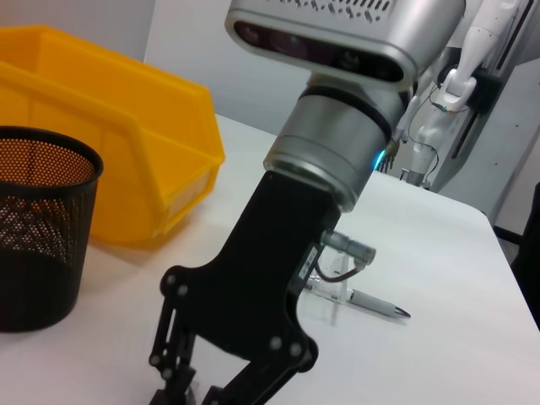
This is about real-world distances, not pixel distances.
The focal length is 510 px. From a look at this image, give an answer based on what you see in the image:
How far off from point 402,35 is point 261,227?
10.6cm

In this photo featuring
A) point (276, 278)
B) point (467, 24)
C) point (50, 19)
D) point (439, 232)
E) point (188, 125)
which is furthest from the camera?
point (467, 24)

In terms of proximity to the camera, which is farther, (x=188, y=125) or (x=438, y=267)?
(x=438, y=267)

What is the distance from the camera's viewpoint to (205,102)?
0.490 metres

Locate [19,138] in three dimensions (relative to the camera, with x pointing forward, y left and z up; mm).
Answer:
(339, 160, 43)

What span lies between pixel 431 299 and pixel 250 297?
0.326 meters

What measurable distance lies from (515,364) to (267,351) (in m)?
0.321

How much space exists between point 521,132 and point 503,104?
132 millimetres

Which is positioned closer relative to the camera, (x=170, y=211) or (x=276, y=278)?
(x=276, y=278)

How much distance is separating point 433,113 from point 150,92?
1.510 m

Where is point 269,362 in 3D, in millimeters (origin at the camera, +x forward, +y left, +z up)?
(235, -3, -72)

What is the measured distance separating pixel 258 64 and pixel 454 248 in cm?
44.8

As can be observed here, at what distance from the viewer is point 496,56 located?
1.868m

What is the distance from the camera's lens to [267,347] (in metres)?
0.235

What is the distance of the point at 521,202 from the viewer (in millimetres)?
2177

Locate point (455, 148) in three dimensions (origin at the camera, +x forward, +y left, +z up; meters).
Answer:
(1.999, -0.739, 0.215)

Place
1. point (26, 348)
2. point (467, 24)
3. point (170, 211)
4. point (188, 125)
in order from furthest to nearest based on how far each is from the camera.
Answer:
point (467, 24)
point (188, 125)
point (170, 211)
point (26, 348)

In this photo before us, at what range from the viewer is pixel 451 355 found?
44.0cm

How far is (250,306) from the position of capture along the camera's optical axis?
241 millimetres

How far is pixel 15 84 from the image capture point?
0.387m

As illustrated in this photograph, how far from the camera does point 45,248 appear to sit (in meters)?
0.305

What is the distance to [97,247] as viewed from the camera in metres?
0.426

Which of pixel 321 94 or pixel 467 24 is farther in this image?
pixel 467 24
